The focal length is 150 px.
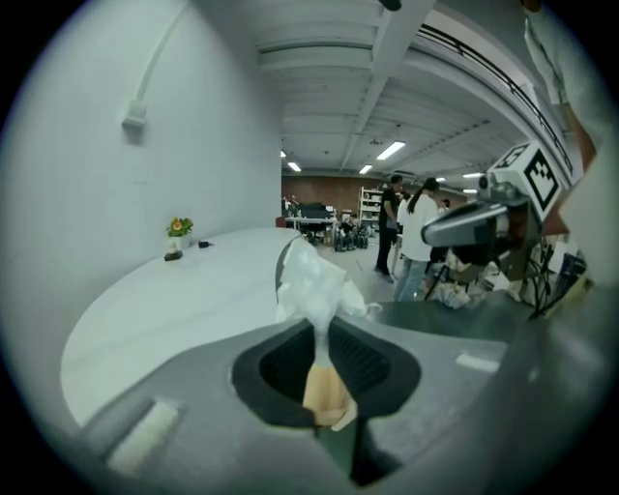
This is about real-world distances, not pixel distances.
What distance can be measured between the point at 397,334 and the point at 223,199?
1.091 m

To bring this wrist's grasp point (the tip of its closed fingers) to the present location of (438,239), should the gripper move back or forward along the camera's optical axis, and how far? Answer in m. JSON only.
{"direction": "forward", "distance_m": 0.032}

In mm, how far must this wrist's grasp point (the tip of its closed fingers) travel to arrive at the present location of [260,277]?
322

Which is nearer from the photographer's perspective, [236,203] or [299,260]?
[299,260]

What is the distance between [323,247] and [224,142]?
10.453 ft

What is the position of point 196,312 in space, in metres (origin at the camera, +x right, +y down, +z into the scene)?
(-0.234, 0.136, 0.233)

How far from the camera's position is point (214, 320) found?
0.225m

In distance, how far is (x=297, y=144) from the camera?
3419 millimetres

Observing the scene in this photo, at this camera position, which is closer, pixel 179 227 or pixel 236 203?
pixel 179 227

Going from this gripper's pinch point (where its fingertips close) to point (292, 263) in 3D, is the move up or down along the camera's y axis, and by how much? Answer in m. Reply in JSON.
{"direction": "up", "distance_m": 0.040}

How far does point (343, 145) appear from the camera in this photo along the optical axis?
3350 mm

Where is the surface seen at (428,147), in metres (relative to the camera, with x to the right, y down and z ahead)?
(2.784, -2.360, 2.553)

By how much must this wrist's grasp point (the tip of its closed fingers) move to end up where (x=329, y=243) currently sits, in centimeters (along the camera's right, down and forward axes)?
(43.1, -11.3, 378.9)

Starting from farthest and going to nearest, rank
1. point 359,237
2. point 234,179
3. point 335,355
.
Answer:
point 359,237 → point 234,179 → point 335,355

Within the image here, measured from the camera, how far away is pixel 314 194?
452.7 cm

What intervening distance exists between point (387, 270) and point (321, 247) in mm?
1749

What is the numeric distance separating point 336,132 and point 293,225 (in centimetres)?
246.1

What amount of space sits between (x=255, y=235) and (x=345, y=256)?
2.637 m

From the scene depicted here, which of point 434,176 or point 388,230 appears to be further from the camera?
point 434,176

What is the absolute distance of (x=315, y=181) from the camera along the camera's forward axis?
440.2cm

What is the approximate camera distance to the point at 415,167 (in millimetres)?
4101

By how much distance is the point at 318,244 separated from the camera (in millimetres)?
4044

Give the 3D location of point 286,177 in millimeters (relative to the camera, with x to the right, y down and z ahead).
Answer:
(-822, -2133, 4283)

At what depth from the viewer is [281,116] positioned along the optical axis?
65.72 inches

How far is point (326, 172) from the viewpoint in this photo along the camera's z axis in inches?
171.12

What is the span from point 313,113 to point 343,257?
2.904 meters

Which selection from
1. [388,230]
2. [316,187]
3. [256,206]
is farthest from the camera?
[316,187]
